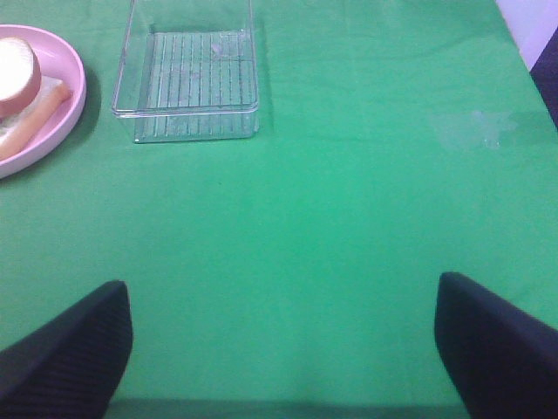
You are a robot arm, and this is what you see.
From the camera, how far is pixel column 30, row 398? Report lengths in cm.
7.7 cm
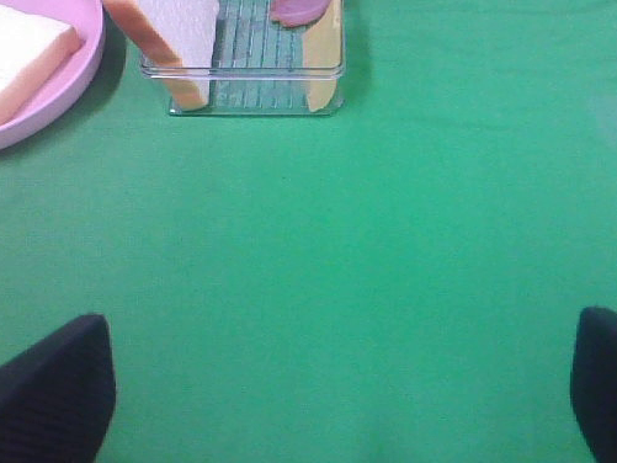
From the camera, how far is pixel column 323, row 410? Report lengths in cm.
32.4 cm
